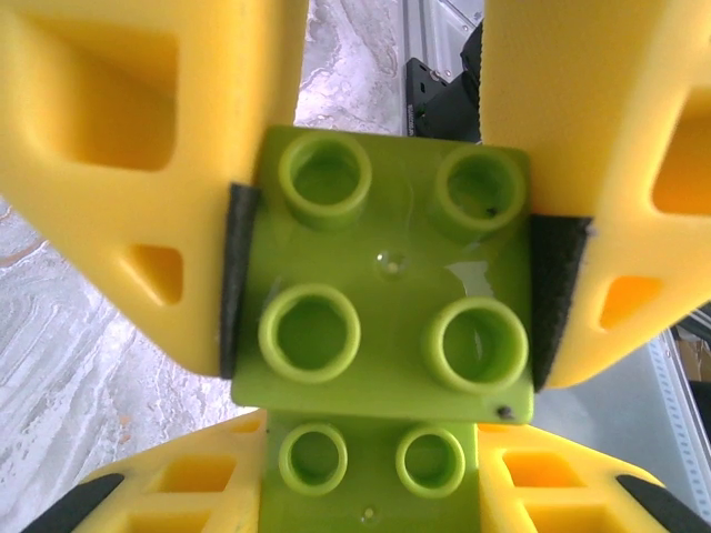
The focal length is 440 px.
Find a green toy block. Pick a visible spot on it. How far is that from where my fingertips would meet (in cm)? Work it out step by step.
Where the fingertips would meet: pixel (367, 431), depth ≈ 9.3 cm
Green toy block: pixel (386, 304), depth ≈ 4.6 cm
Ahead = object depth - fingertip depth = 4.6 - 9.3 = -4.7 cm
Right of the fingertips ≈ 0.1 cm
Down from the fingertips ≈ -3.1 cm
Total distance = √(ahead² + right² + down²) = √((-4.7)² + 0.1² + (-3.1)²) = 5.6 cm
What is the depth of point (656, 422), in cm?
53.7
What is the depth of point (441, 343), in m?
0.042
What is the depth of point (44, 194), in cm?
3.4
